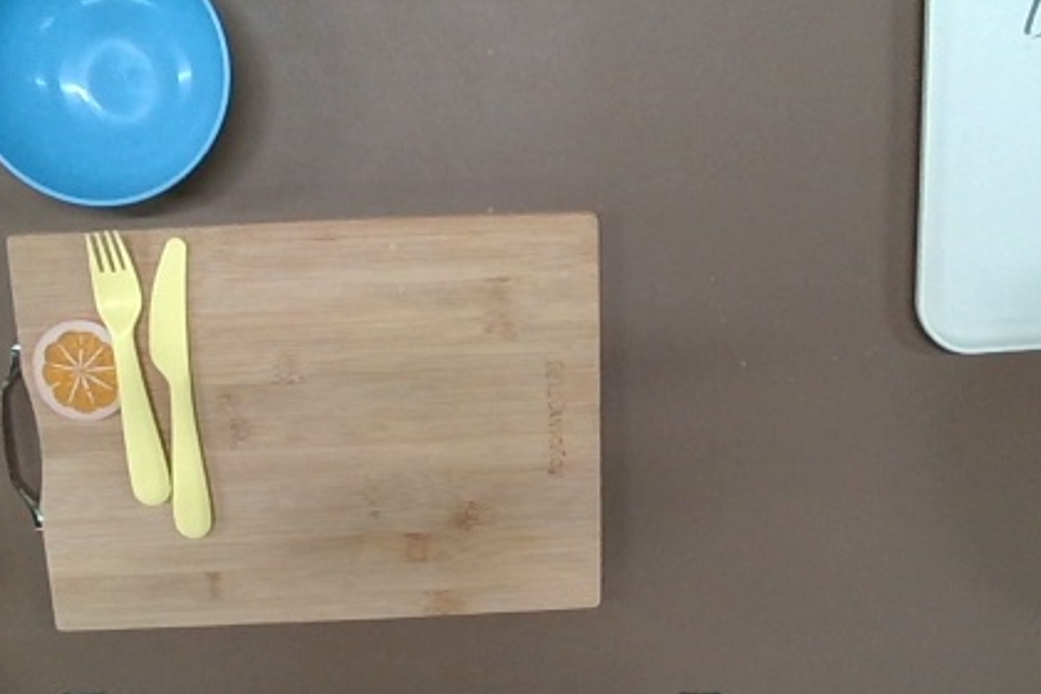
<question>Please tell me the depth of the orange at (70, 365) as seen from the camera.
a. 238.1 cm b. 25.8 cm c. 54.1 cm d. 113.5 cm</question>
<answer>c</answer>
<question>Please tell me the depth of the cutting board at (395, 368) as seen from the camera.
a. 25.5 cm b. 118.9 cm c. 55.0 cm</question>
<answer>c</answer>
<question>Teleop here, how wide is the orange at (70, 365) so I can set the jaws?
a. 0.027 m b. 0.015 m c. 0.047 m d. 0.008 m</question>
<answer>c</answer>
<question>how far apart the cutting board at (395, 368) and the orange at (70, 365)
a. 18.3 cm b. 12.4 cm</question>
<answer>a</answer>
